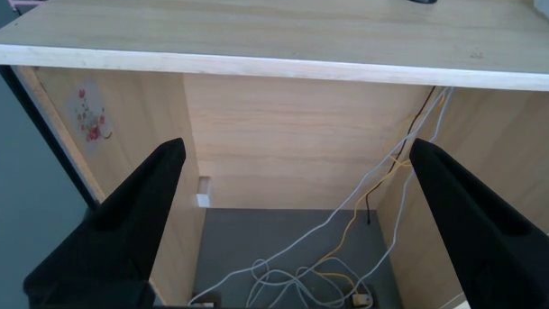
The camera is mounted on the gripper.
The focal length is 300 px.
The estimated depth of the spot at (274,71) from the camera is 24.1 centimeters.
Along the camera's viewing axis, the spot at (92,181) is 37.9 centimeters out.
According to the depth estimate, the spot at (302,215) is 123.2 centimeters from the camera.
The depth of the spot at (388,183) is 112.3 centimeters.
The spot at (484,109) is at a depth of 69.7 centimeters.
